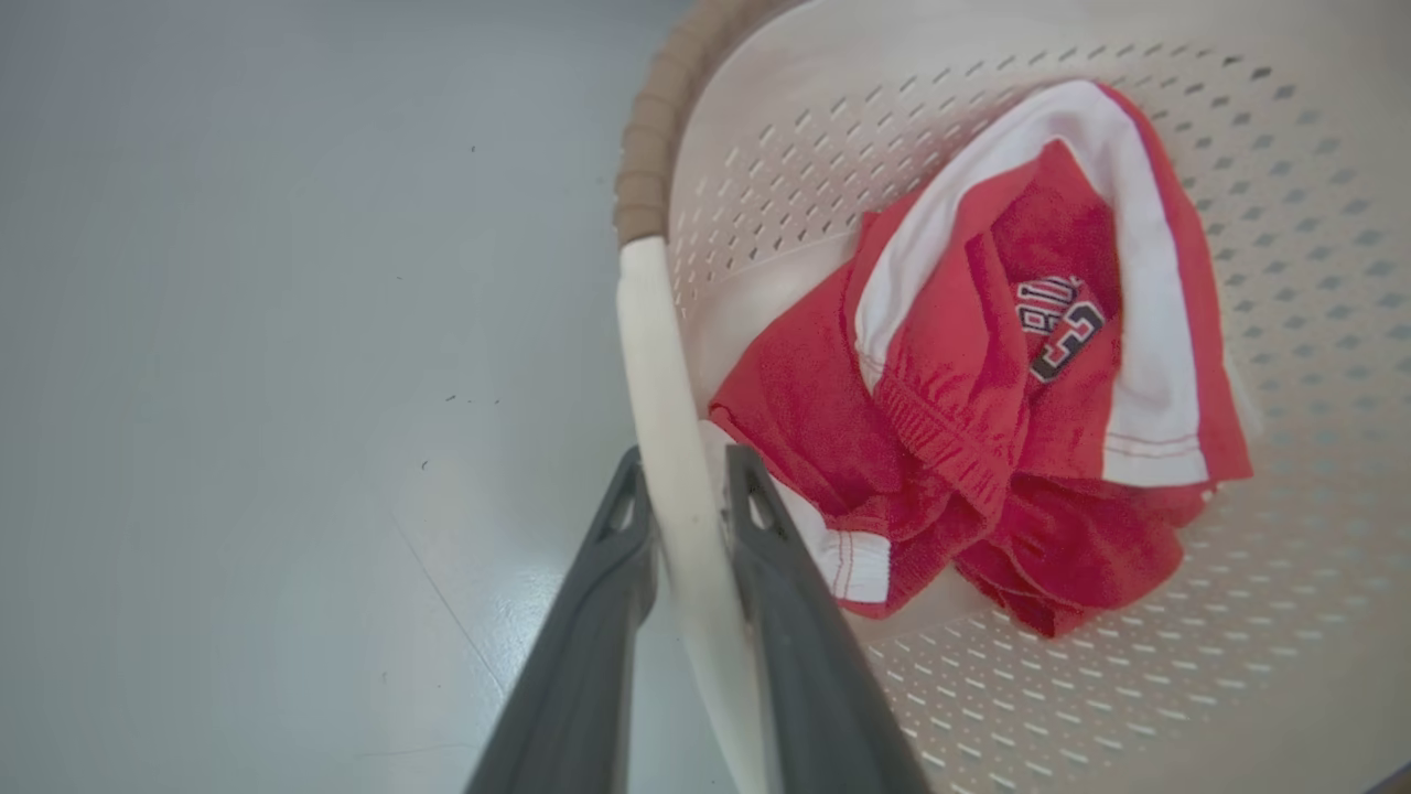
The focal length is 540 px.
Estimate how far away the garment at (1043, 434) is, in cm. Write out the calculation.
Physical size ≈ 17.0 cm
Edges: (885, 208), (1152, 590)
Size in the image = √((1152 - 885)² + (590 - 208)²) = 466 px
Depth = focal length · physical size / size in the image = 540 · 17.0 / 466 = 19.7 cm
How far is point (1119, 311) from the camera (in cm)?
18.8
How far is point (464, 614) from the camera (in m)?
0.241
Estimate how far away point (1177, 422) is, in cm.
17.7
